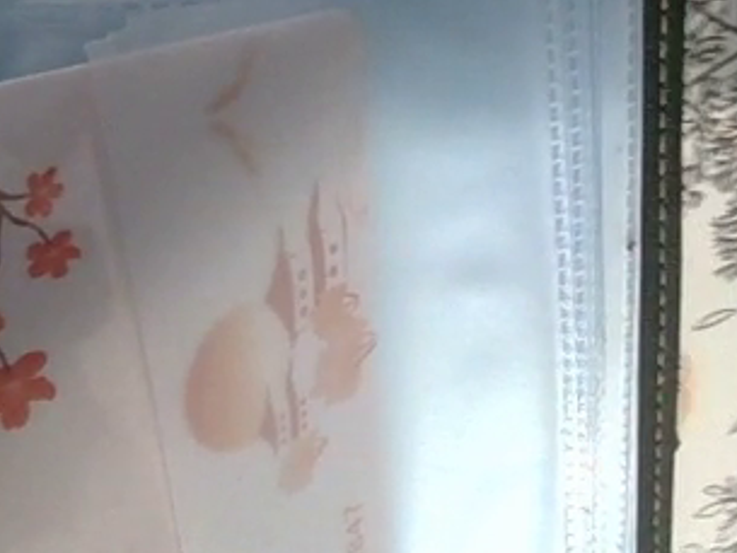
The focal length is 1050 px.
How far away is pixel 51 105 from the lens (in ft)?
0.292

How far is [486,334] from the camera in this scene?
0.395 ft

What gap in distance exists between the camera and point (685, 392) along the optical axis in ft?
0.486

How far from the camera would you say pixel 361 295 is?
0.358 feet

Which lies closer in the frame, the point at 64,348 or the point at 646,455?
the point at 64,348

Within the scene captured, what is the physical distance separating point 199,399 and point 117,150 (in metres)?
0.024

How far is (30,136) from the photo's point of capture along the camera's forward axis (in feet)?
0.293

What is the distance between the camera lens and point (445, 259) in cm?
11.4

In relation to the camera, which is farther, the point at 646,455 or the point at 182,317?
the point at 646,455

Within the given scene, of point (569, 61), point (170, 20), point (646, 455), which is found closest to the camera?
point (170, 20)

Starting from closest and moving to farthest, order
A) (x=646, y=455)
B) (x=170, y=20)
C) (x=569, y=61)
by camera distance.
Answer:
(x=170, y=20)
(x=569, y=61)
(x=646, y=455)

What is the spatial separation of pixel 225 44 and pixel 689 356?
0.084 meters

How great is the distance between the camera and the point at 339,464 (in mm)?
114

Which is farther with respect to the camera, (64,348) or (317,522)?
(317,522)

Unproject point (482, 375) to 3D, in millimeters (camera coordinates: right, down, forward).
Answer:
(13, 11, 122)

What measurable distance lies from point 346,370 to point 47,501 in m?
0.031

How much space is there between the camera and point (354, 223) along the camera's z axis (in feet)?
0.347

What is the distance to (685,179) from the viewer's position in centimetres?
13.4

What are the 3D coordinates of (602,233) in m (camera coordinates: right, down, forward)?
(0.028, -0.005, 0.124)

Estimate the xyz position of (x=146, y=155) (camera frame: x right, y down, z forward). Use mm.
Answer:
(-18, -11, 93)

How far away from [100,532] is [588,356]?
0.199ft

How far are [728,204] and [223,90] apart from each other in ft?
0.252
